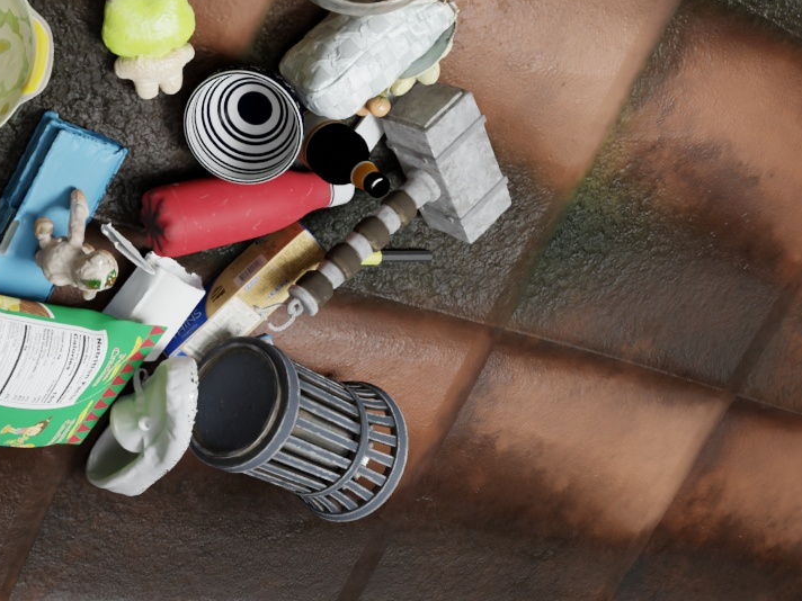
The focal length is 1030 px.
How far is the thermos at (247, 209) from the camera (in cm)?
109.1
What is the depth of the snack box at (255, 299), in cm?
114.3
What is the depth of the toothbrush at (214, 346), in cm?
118.6
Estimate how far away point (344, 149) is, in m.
1.011
